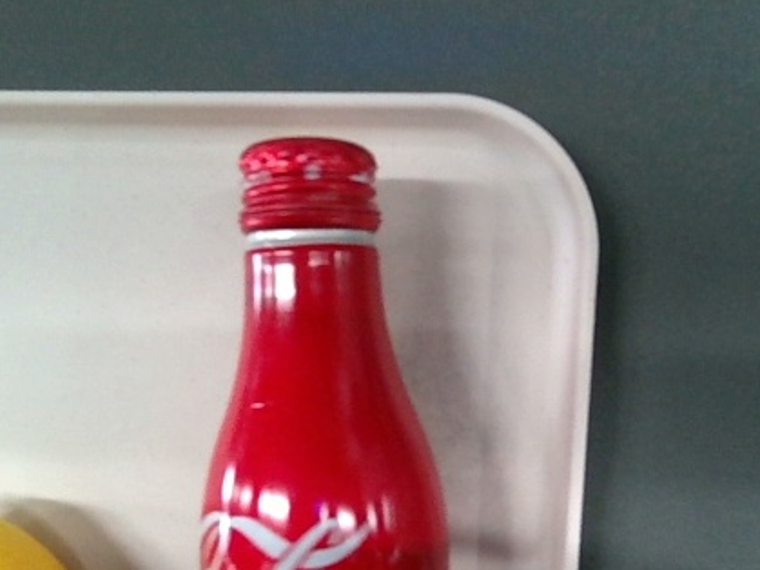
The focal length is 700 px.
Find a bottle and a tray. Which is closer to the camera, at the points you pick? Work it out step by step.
Bottle: at (321, 529), depth ≈ 12.4 cm
Tray: at (48, 247), depth ≈ 18.3 cm
Compare the depths: 12.4 < 18.3
Closer to the camera: bottle
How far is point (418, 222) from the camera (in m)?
0.174
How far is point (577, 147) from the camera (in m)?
0.170
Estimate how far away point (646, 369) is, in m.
0.173
